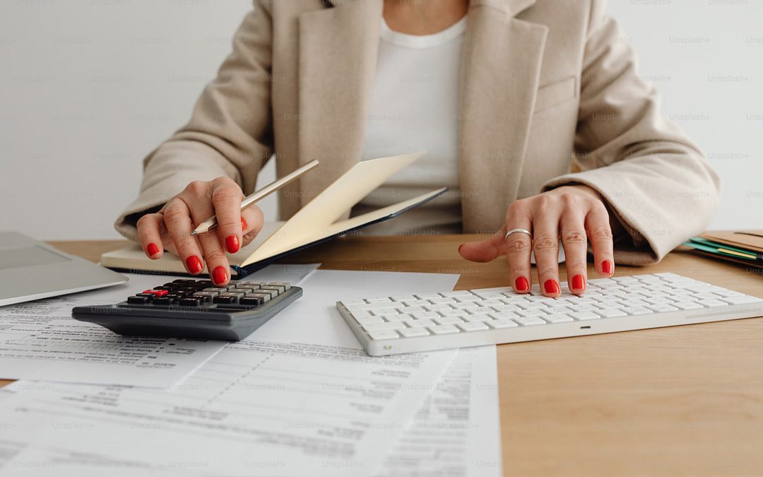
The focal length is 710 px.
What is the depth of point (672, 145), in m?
0.710
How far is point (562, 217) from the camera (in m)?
0.522
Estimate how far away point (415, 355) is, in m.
0.379
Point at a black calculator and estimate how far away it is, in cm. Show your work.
Location: (193, 309)
Opposite edges: (74, 318), (301, 295)
Apparent size = √((301 - 74)² + (318 - 295)²) = 228 px
Actual size ≈ 12.8 cm
Distance = focal length · actual size / apparent size = 710 · 12.8 / 228 = 39.9 cm
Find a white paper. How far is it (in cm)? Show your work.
Location: (340, 288)
Opposite edges: (251, 336), (457, 275)
Apparent size = √((457 - 251)² + (336 - 275)²) = 215 px
Actual size ≈ 15.0 cm
Distance = focal length · actual size / apparent size = 710 · 15.0 / 215 = 49.5 cm
